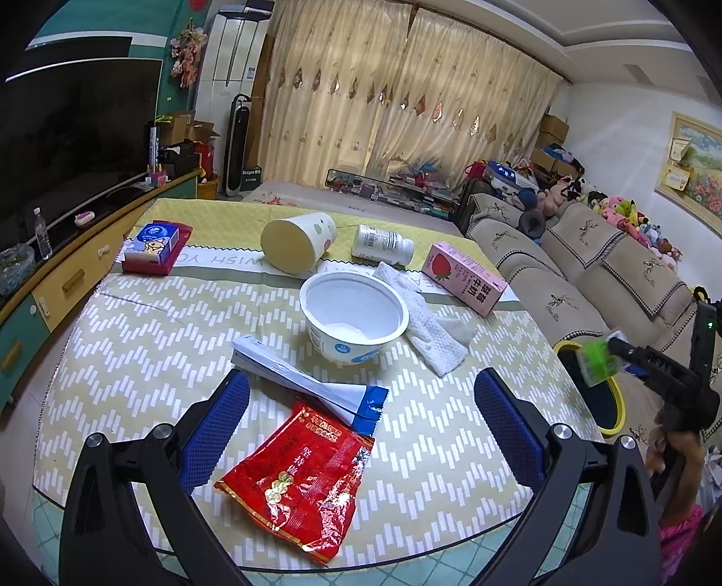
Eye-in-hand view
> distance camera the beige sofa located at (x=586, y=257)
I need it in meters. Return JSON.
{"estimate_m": 1.445}
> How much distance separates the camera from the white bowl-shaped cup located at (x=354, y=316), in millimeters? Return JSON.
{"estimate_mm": 283}
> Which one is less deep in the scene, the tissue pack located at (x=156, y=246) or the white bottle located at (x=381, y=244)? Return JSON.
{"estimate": "tissue pack"}
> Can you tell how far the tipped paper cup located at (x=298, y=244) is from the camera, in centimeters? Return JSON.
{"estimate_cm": 31.1}
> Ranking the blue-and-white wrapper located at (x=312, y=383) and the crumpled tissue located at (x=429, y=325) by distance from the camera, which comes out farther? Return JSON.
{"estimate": "crumpled tissue"}
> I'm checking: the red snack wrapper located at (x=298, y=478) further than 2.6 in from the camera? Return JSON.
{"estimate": true}
